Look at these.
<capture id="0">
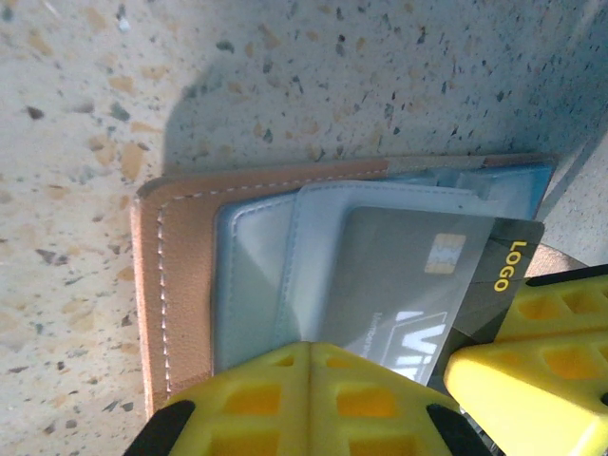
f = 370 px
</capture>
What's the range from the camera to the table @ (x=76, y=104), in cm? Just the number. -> 4.9
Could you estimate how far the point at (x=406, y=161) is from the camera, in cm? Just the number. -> 9.7
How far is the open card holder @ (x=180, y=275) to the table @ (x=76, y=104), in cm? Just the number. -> 3.1
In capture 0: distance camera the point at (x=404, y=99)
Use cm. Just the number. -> 8.8
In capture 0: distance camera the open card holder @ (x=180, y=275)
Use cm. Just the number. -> 6.6
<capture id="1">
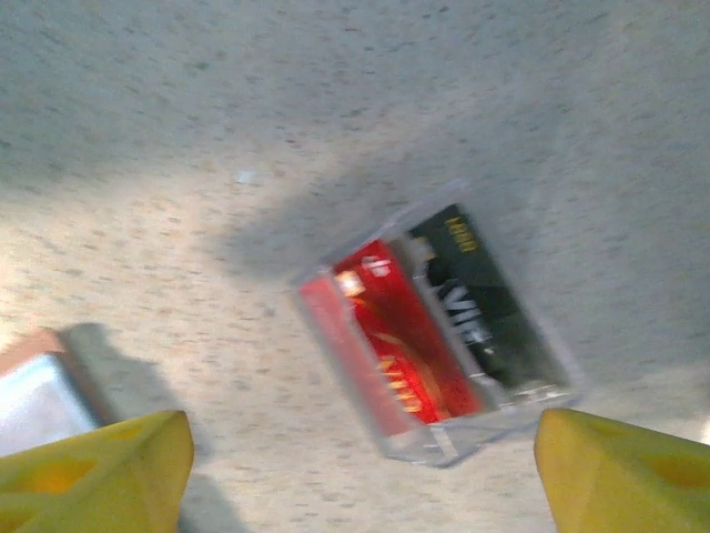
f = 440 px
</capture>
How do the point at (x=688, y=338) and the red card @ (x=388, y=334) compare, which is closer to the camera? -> red card @ (x=388, y=334)
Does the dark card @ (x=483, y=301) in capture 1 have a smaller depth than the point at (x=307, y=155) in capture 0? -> no
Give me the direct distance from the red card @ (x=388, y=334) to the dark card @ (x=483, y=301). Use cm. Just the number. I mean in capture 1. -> 4.3
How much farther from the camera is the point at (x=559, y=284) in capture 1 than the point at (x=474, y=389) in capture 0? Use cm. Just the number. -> 13.9
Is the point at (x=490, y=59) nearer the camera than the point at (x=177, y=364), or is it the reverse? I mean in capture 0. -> point at (x=177, y=364)
